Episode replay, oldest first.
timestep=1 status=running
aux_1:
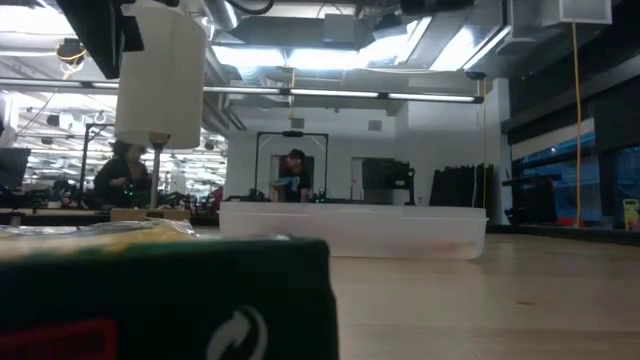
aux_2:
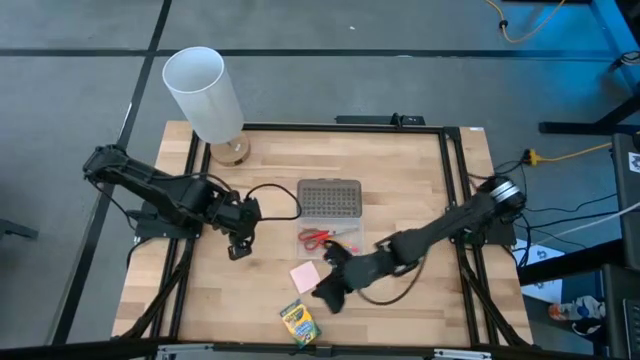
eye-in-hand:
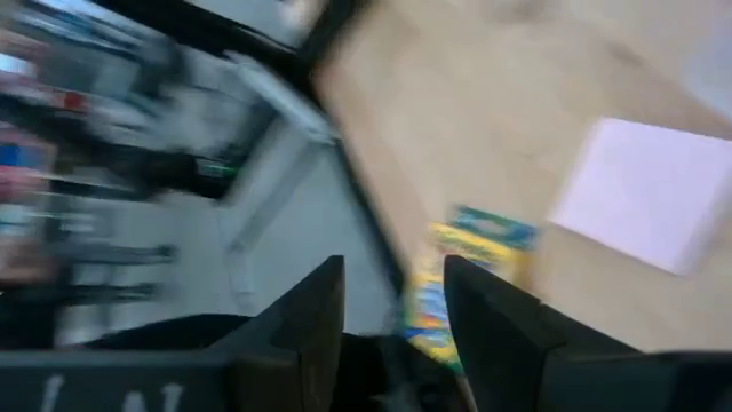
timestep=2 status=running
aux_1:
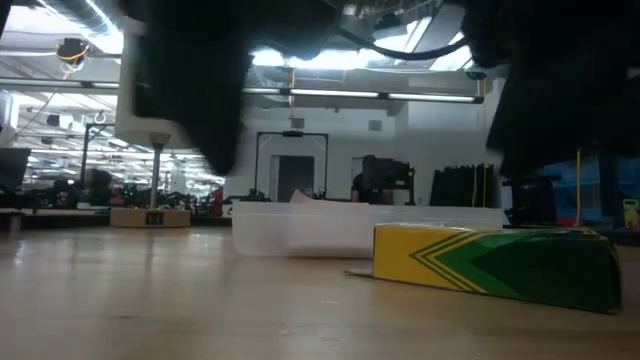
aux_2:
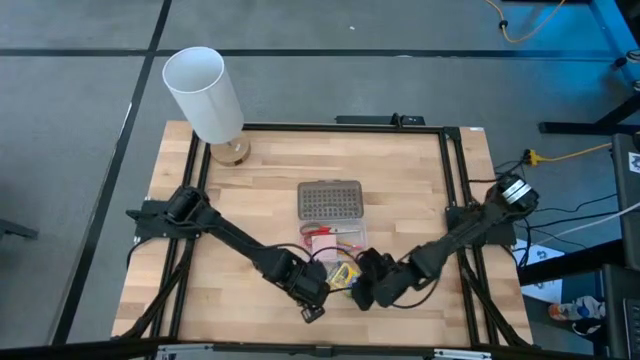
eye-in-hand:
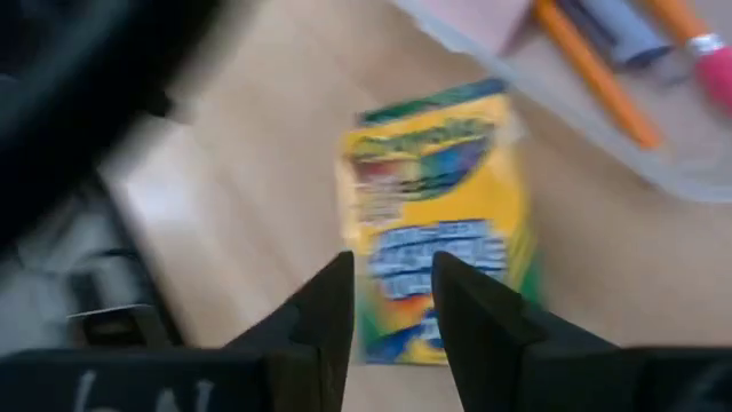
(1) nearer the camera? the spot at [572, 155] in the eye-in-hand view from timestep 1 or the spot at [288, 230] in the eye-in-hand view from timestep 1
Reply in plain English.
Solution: The spot at [572, 155] in the eye-in-hand view from timestep 1, by the look of it.
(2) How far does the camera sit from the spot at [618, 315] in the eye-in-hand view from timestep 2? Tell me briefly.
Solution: 14 cm.
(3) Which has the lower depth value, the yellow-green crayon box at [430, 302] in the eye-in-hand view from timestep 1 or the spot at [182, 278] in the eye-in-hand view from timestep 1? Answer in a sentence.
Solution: The yellow-green crayon box at [430, 302] in the eye-in-hand view from timestep 1 is the nearer one.
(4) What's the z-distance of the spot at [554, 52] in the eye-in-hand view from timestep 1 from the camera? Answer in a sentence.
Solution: The camera is 28 cm from the spot at [554, 52] in the eye-in-hand view from timestep 1.
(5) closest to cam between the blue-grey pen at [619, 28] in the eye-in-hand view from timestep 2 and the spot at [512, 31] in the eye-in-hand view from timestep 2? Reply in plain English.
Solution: The blue-grey pen at [619, 28] in the eye-in-hand view from timestep 2, by the look of it.
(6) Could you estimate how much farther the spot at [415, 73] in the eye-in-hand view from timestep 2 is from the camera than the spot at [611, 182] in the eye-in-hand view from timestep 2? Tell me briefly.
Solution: About 4 cm.
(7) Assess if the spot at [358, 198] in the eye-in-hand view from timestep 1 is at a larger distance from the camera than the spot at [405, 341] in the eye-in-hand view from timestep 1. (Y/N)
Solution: Y
